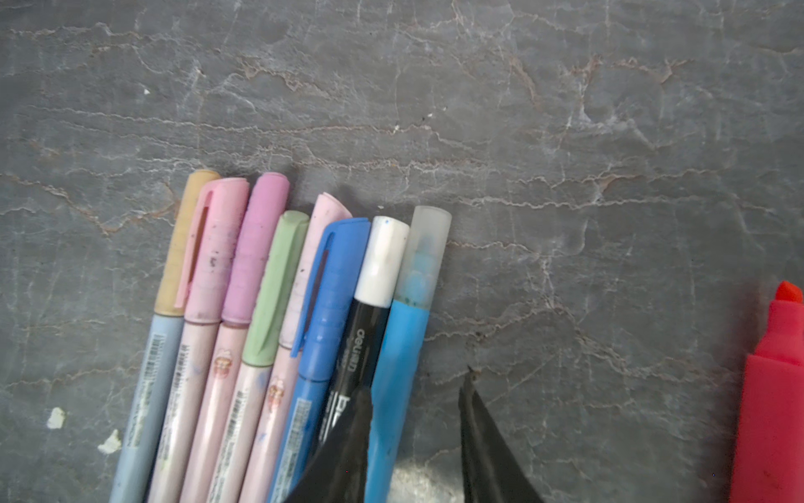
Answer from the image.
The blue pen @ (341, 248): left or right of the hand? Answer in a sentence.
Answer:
Relative to the gripper, the blue pen @ (341, 248) is on the left.
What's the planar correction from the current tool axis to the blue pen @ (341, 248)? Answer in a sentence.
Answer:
It's 2.6 centimeters to the left and 3.9 centimeters up in the gripper's frame.
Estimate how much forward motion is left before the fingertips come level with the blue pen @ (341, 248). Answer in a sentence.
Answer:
Only counting the approach direction, the blue pen @ (341, 248) is forward of the fingertip plane by 3.3 centimeters.
